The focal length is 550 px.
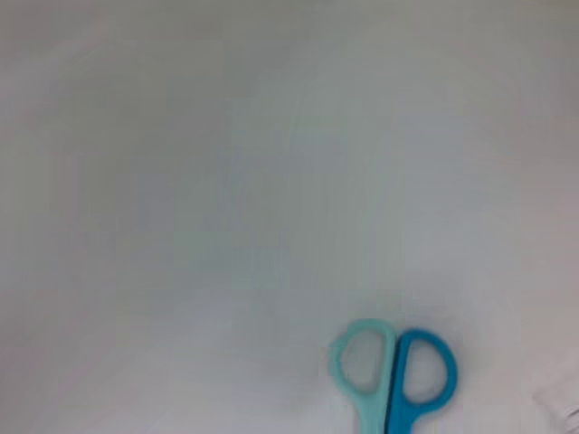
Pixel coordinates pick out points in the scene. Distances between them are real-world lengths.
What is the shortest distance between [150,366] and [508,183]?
0.18 metres

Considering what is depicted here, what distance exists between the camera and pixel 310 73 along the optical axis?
0.919 ft

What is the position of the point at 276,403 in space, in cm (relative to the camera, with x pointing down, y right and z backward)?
(8.0, -0.8, -23.8)

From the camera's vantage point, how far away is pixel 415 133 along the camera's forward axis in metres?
0.27

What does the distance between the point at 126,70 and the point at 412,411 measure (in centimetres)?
21.6

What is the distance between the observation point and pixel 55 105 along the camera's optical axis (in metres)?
0.28

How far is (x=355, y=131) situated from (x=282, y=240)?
2.59 inches

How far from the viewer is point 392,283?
0.818ft

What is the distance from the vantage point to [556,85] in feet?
0.90

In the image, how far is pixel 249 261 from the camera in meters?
0.26

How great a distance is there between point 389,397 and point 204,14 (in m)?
0.21

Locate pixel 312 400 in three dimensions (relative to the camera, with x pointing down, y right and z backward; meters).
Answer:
(0.079, 0.007, -0.238)

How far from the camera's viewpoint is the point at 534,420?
0.763 feet

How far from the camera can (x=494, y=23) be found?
28.6 cm
